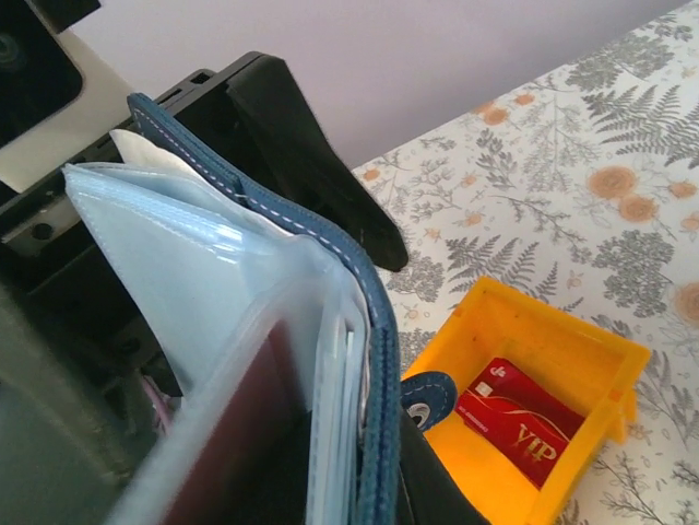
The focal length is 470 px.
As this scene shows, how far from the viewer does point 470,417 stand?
345 millimetres

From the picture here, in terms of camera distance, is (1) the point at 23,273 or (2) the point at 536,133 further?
(2) the point at 536,133

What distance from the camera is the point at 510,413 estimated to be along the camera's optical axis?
0.333 metres

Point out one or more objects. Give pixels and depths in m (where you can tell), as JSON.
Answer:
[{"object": "dark red card", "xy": [244, 432]}, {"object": "red VIP card", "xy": [523, 421], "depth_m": 0.326}, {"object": "orange bin", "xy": [600, 361], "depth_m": 0.287}, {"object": "holder", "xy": [375, 328], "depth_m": 0.068}]

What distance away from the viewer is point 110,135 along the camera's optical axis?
0.140 metres

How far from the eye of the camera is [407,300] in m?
0.458

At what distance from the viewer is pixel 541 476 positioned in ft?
0.993

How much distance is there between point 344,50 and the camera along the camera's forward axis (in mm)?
559

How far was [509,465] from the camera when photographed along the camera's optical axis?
1.055 feet

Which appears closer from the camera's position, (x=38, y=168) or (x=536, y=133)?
(x=38, y=168)

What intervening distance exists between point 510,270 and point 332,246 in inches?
15.20

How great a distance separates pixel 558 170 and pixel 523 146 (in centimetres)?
5.8

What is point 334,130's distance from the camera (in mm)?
632

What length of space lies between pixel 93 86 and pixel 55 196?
3.5 centimetres

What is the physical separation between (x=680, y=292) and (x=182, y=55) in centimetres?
54.4

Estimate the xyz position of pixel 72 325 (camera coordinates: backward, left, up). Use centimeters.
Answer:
(-14.4, 8.5, -1.9)

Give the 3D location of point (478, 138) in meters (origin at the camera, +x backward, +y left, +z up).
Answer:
(-0.552, -0.153, 0.146)
